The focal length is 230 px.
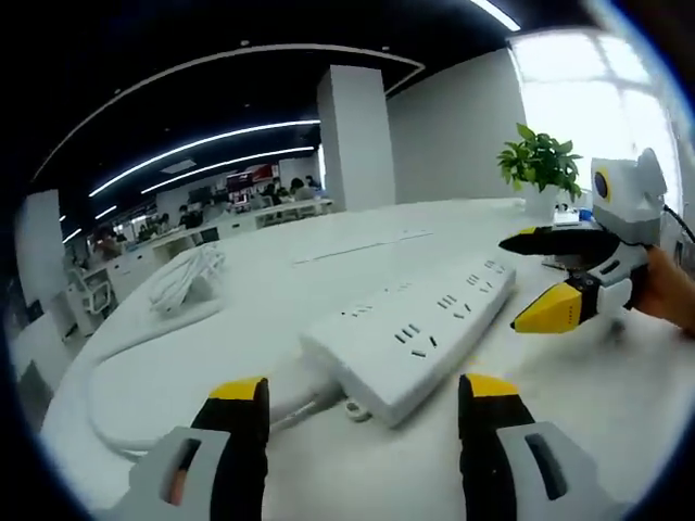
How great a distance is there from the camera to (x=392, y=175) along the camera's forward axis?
2795mm

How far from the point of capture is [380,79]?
89.39 inches

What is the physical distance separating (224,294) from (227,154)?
5.36 metres

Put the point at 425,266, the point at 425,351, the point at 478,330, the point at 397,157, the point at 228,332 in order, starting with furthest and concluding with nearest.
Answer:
the point at 397,157 → the point at 425,266 → the point at 228,332 → the point at 478,330 → the point at 425,351

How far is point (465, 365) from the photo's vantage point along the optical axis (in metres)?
0.13

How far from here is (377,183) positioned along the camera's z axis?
275.3 centimetres

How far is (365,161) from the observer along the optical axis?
8.543ft

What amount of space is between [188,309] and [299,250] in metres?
0.25

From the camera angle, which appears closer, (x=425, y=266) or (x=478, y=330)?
(x=478, y=330)

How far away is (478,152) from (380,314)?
2788 millimetres

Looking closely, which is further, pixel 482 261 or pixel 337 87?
pixel 337 87

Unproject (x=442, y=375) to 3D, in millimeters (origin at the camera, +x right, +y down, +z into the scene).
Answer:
(46, 56, 111)

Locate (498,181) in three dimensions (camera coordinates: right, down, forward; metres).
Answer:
(1.529, -0.980, 2.014)

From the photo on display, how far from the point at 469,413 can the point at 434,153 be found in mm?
3310

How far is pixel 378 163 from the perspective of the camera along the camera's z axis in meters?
2.67

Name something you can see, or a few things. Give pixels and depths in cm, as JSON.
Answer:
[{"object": "white power strip", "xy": [419, 331], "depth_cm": 12.5}, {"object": "white desk", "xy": [270, 281], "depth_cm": 29.6}, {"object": "potted plant", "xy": [539, 166], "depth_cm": 55.8}]

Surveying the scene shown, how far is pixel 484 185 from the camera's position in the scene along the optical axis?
2.20 m

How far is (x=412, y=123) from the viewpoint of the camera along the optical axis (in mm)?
2892
